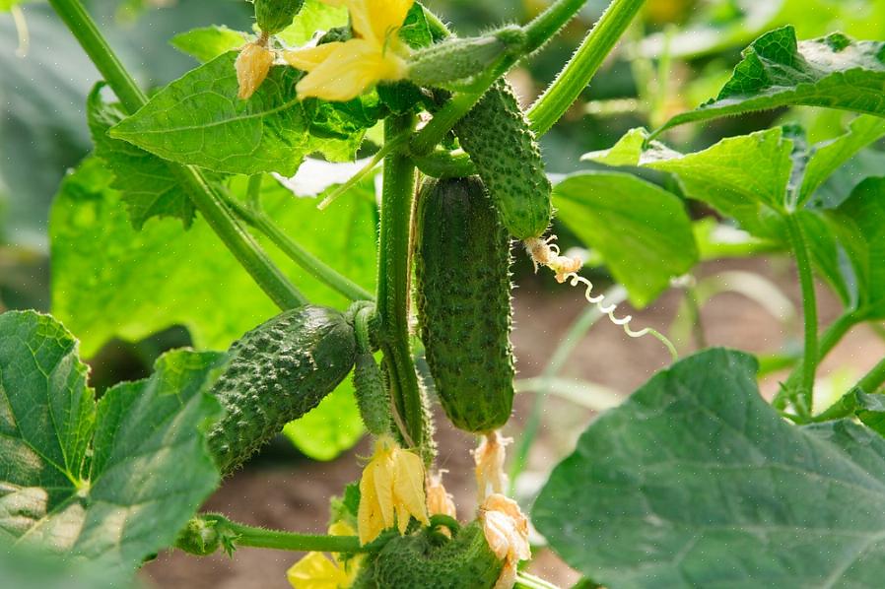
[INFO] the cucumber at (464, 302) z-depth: 64.4cm
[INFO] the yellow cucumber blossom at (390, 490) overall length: 3.8cm
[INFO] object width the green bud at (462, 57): 1.5cm
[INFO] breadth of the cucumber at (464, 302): 3.5cm
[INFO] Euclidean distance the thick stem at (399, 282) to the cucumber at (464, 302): 2.6cm
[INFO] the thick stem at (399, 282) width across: 1.2cm
